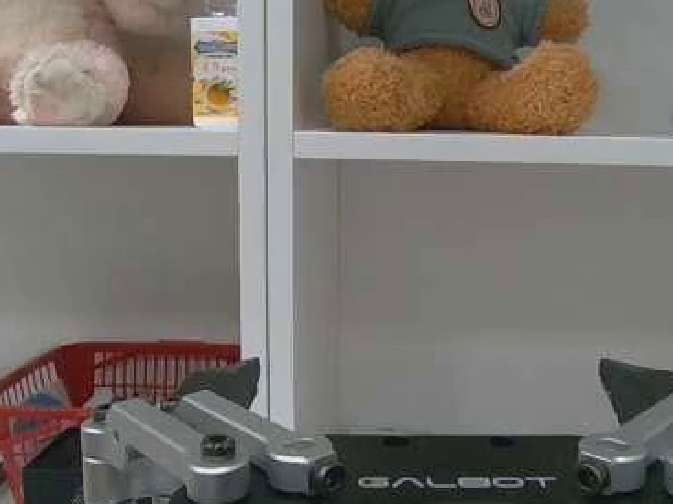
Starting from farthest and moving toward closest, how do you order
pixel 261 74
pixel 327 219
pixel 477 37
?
1. pixel 327 219
2. pixel 477 37
3. pixel 261 74

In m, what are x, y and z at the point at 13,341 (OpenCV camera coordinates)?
(-0.349, 0.097, 0.815)

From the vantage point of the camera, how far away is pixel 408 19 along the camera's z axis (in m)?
0.58

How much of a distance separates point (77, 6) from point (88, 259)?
0.28 meters

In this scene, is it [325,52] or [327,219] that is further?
[327,219]

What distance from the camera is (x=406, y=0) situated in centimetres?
58.8

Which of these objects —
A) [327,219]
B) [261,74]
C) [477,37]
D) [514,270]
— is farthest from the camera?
[514,270]

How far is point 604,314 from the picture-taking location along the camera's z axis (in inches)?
28.42

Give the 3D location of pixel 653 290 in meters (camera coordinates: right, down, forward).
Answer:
(0.323, 0.040, 0.710)

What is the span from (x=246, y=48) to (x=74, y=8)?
21.4 cm

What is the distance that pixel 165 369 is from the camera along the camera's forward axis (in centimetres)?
78.5

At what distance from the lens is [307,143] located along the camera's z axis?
49.3 cm

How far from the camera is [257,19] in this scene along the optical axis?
0.48 metres

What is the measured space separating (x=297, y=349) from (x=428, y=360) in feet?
0.85

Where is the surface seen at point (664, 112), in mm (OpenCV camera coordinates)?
(324, -137, 676)

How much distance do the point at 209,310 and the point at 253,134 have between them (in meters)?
0.33

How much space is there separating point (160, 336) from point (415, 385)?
277 millimetres

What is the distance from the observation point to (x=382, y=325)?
29.85 inches

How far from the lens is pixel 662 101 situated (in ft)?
2.21

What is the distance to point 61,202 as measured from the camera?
77.9cm

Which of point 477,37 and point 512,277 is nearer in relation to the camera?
point 477,37

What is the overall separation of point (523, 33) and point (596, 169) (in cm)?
17.8

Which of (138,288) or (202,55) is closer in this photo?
(202,55)
